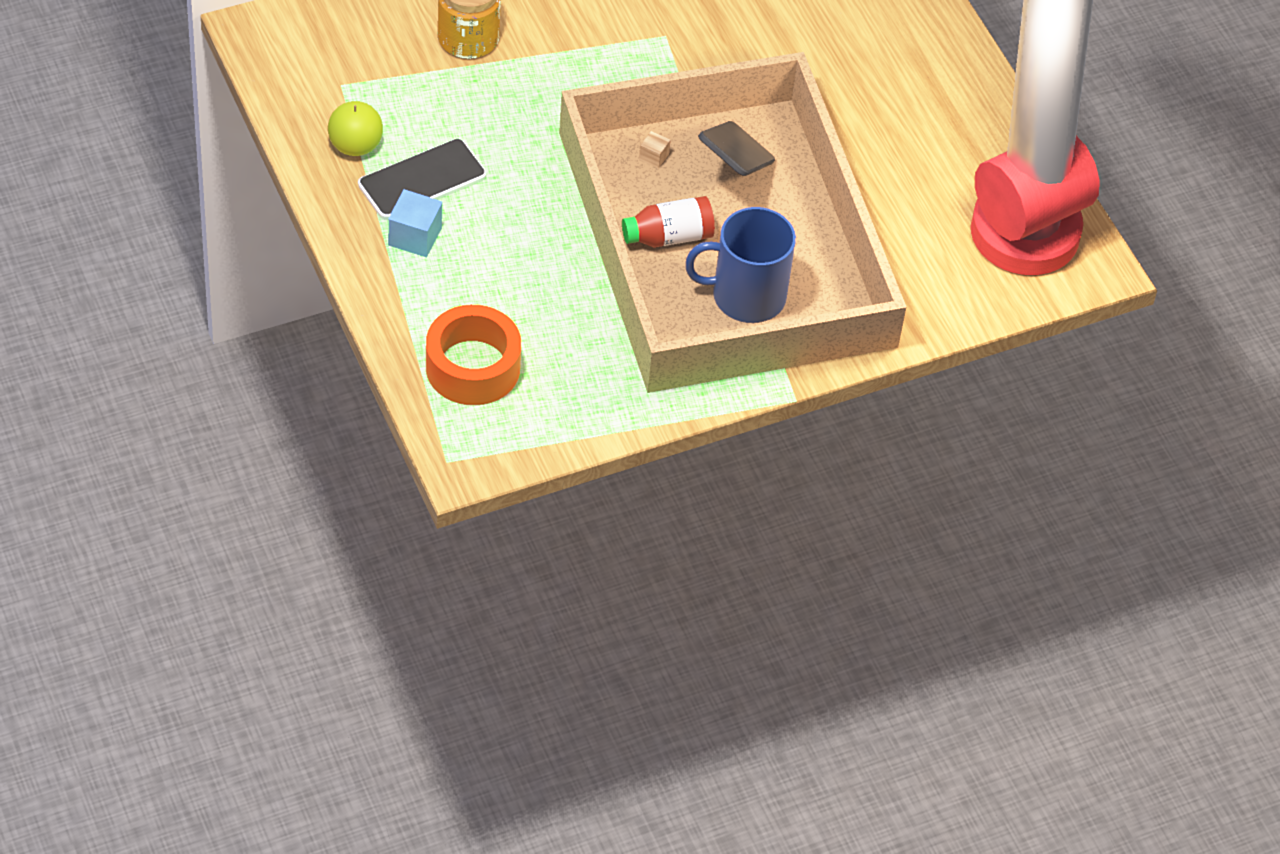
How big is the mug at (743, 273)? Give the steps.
Physical span ≈ 12.5 cm
Edges: (715, 301), (792, 226)
Span in pixels = √((792 − 715)² + (301 − 226)²) = 107 px
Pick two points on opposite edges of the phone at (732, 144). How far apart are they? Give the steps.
Physical span ≈ 7.4 cm
Edges: (712, 127), (760, 168)
Span in pixels = √((760 − 712)² + (168 − 127)²) = 63 px
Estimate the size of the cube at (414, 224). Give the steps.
Physical span ≈ 6.6 cm
Edges: (406, 250), (423, 196)
Span in pixels = √((423 − 406)² + (250 − 196)²) = 57 px
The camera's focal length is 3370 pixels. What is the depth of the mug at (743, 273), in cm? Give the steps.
Distance from the camera = focal length × physical span ÷ span in pixels = 3370 × 12.5 ÷ 107 = 393.7 cm
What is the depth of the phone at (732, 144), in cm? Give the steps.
Distance from the camera = focal length × physical span ÷ span in pixels = 3370 × 7.4 ÷ 63 = 395.8 cm
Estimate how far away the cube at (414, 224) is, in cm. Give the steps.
Distance from the camera = focal length × physical span ÷ span in pixels = 3370 × 6.6 ÷ 57 = 390.2 cm
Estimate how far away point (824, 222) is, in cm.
398.1
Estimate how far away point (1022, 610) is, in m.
4.46
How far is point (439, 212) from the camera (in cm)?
390.6
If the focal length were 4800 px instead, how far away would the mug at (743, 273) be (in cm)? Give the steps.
Distance from the camera = focal length × physical span ÷ span in pixels = 4800 × 12.5 ÷ 107 = 560.7 cm
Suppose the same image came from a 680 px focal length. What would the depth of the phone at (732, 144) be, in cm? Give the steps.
Distance from the camera = focal length × physical span ÷ span in pixels = 680 × 7.4 ÷ 63 = 79.9 cm
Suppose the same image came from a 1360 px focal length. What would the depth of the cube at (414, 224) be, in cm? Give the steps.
Distance from the camera = focal length × physical span ÷ span in pixels = 1360 × 6.6 ÷ 57 = 157.5 cm
